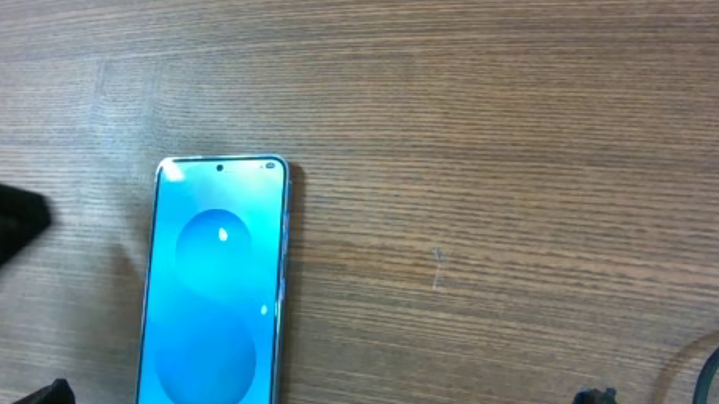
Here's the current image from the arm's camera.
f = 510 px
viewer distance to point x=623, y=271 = 8.3 in
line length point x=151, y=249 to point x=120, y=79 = 3.9 in
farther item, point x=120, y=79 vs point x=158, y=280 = point x=120, y=79
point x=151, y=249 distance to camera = 9.5 in
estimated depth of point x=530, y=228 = 8.7 in
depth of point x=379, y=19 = 9.9 in
